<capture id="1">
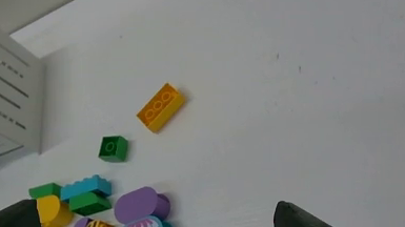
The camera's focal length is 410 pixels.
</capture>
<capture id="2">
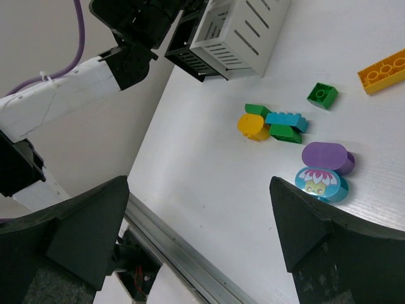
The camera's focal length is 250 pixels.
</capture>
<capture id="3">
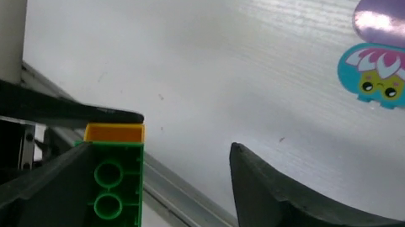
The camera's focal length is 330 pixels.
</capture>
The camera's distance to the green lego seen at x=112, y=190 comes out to 15.5 cm.
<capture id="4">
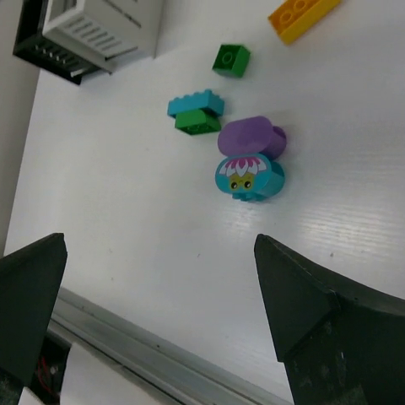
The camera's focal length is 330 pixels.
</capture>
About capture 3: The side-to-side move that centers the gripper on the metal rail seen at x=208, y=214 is 4.6 cm right.
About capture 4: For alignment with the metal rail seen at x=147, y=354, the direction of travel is left.
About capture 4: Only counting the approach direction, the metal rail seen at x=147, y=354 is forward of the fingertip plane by 3.8 cm.
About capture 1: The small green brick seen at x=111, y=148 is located 43.5 cm from the end effector's fingertips.
